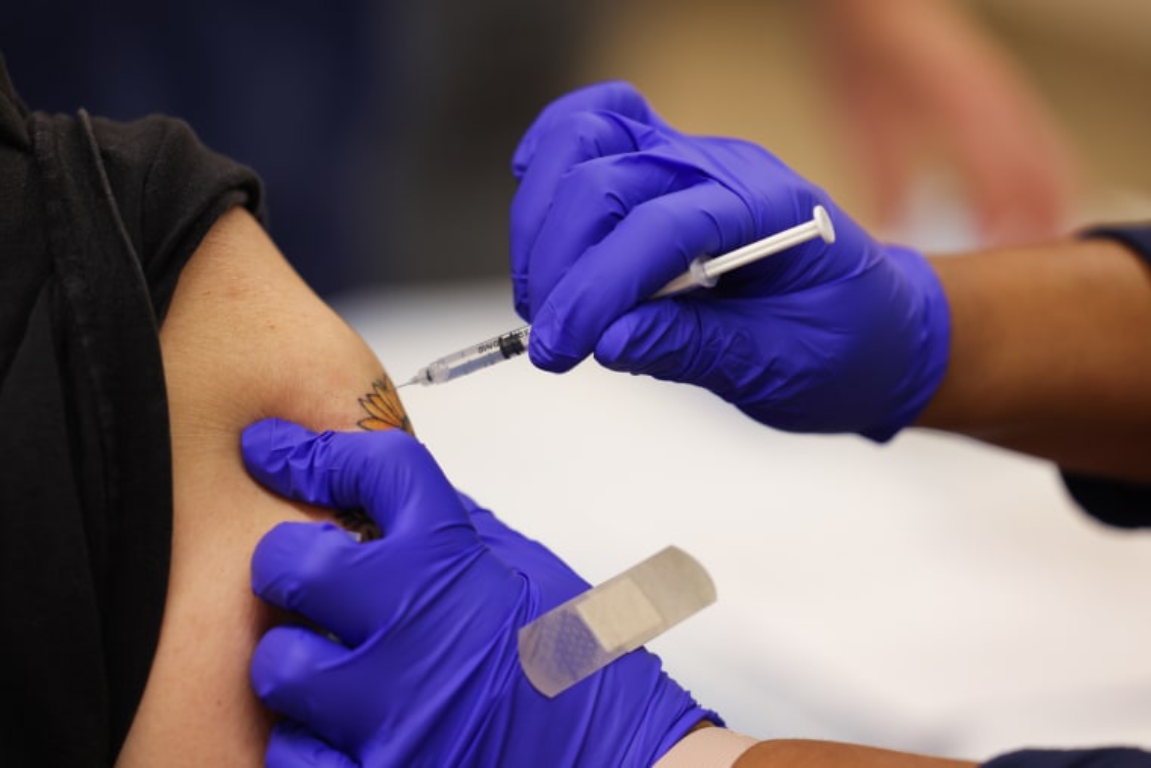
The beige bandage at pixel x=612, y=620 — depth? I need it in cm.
52.3
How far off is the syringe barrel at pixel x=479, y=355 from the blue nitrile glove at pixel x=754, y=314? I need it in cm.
9.6
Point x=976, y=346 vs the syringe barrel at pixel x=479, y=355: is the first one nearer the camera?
No
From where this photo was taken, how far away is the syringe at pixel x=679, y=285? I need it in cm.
54.1
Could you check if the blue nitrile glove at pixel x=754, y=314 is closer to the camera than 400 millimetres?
No
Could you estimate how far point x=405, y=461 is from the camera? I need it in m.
0.508
